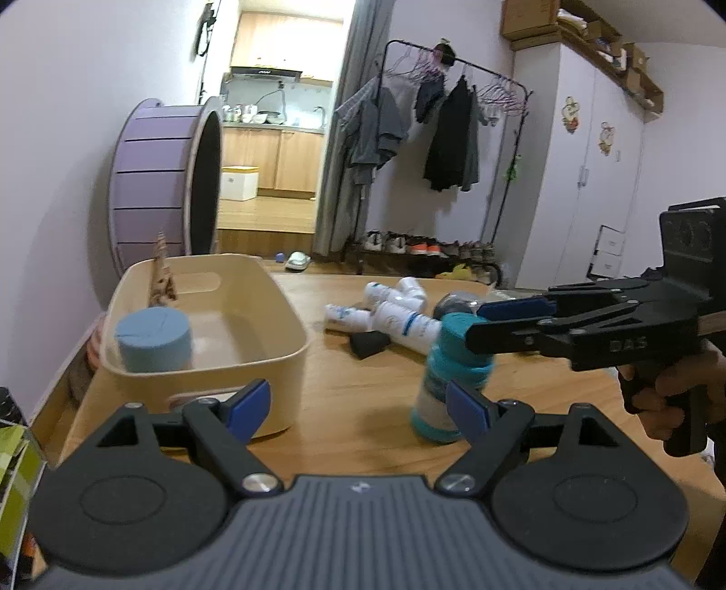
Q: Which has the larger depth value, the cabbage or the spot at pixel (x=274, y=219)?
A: This image doesn't seem to have a cabbage in it.
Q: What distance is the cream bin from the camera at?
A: approx. 25.4 centimeters
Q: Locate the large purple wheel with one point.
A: (x=159, y=191)
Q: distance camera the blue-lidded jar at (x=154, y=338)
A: approx. 16.3 centimeters
